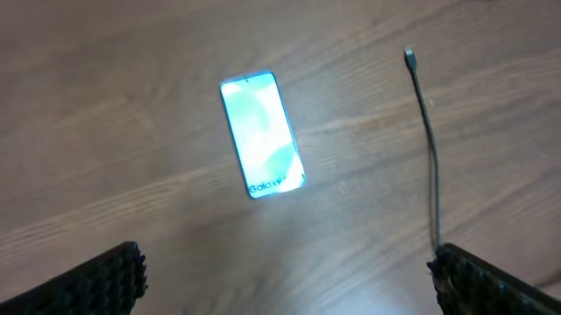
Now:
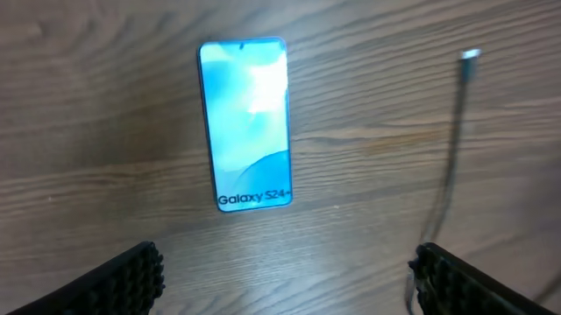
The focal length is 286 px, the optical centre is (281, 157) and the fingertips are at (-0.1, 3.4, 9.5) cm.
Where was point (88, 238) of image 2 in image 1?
[157, 236]
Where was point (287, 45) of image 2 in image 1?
[276, 73]
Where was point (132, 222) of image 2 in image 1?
[188, 219]
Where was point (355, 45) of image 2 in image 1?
[324, 65]
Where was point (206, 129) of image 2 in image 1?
[232, 139]
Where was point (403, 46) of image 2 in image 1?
[358, 59]
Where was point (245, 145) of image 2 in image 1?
[261, 144]
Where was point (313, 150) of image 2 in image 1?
[314, 141]
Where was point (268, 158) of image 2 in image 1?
[279, 150]
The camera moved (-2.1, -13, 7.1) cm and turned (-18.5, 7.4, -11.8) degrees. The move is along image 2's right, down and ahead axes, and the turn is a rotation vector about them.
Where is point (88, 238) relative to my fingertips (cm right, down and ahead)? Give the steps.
Match in image 1: (157, 236)
Lens distortion: small
With the camera's turn undone = (157, 236) rotated by (18.5, -7.4, 11.8) degrees = (109, 112)
Shift in y = 112 - 238 = -126 px
Pixels from centre = 112 - 157 = -45 px
Depth = (focal length * move down - pixels from centre * move ahead) / shift = (286 * (-13) - (-45) * 7.1) / (-126) = (-3718 - (-319.5)) / (-126) = -3398.5 / (-126) = 27.0 cm
Right of the camera ≈ -18.4 cm
Down from the camera ≈ 7.7 cm
From the fingertips = (right, down, depth) - fingertips = (-18.4, 7.7, 27.0) - (-0.1, 3.4, 9.5) = (-18.3, 4.3, 17.5) cm
Between the fingers? no
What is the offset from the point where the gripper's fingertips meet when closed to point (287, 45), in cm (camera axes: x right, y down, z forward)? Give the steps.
Match in image 1: (276, 73)
Lens distortion: small
With the camera's turn undone = (276, 73) rotated by (18.5, -7.4, 11.8) degrees = (266, -46)
Shift in y = -46 - 45 = -91 px
Pixels from centre = -46 - 157 = -203 px
Depth = (focal length * move down - pixels from centre * move ahead) / shift = (286 * (-13) - (-203) * 7.1) / (-91) = (-3718 - (-1441.3)) / (-91) = -2276.7 / (-91) = 25.0 cm
Right of the camera = (x - centre x) * depth / focal length = (287 - 281) * 25.0 / 286 = 0.5 cm
Down from the camera = (y - centre y) * depth / focal length = (45 - 157) * 25.0 / 286 = -9.8 cm
From the fingertips = (right, down, depth) - fingertips = (0.5, -9.8, 25.0) - (-0.1, 3.4, 9.5) = (0.6, -13.2, 15.5) cm
Between the fingers? no
